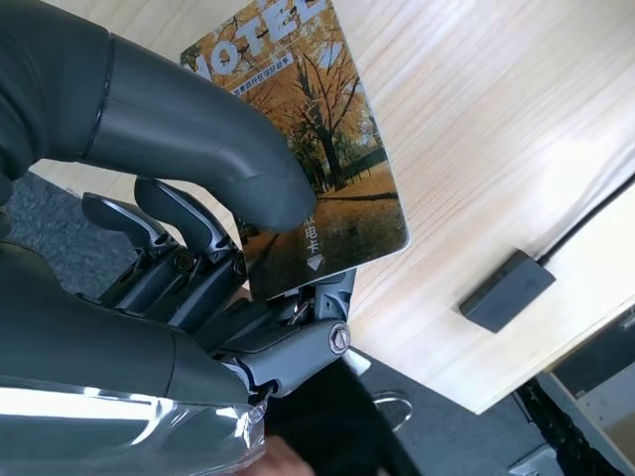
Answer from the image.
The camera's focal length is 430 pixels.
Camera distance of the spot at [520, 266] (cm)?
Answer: 34.1
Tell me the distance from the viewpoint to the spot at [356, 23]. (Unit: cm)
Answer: 21.9
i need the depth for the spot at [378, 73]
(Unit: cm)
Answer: 23.7
